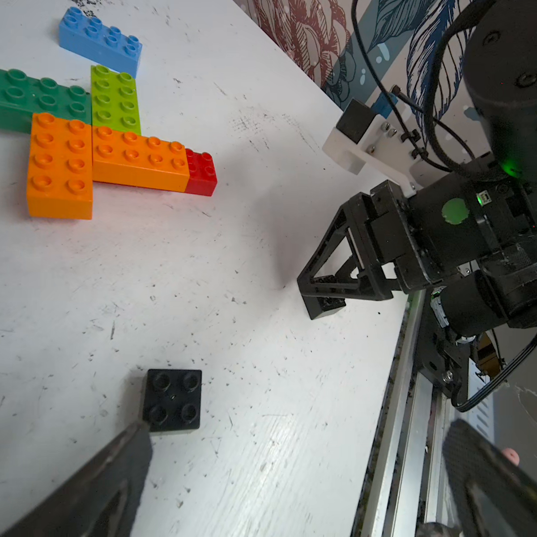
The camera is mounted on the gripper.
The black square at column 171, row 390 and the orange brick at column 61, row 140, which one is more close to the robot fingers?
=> the black square
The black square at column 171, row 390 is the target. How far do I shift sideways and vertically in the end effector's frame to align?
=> 0.073 meters to the left and 0.053 meters down
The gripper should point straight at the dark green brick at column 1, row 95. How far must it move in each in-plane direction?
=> 0.188 meters to the left and 0.090 meters up
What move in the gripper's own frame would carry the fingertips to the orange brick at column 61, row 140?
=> 0.154 meters to the left, 0.066 meters up and 0.147 meters forward
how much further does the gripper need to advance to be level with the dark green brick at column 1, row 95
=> roughly 0.153 meters
